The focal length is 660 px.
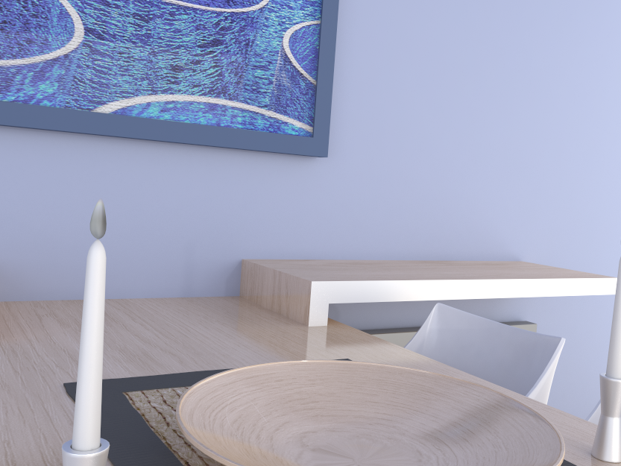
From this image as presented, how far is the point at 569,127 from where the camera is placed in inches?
113

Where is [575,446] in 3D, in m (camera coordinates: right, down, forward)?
(0.41, 0.33, 1.03)

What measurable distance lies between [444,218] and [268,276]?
0.89 meters

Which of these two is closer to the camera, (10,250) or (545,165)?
(10,250)

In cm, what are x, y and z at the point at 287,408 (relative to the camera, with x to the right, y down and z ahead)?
(-3, 26, 99)

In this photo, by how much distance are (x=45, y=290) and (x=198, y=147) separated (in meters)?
0.61

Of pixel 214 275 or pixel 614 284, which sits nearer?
pixel 214 275

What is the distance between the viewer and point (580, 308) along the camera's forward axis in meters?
3.02

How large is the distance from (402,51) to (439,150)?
402 millimetres

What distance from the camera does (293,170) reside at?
2225 mm

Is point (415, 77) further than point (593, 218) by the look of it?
No

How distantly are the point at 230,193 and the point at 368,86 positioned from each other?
647 millimetres

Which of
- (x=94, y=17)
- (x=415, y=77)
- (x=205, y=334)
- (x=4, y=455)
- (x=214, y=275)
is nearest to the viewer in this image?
(x=4, y=455)

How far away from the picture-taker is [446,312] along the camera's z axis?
184 centimetres

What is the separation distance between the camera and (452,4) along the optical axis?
2.49 m

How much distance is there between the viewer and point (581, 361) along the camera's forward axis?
306cm

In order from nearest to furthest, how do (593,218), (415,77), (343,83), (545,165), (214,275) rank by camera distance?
1. (214,275)
2. (343,83)
3. (415,77)
4. (545,165)
5. (593,218)

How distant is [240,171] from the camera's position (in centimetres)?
213

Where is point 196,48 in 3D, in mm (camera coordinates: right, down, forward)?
(-337, -545, 1950)

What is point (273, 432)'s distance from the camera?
3.03 feet

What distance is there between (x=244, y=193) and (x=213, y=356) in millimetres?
829

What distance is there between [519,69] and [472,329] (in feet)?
4.50

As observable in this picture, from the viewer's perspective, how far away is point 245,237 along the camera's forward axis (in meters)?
2.16
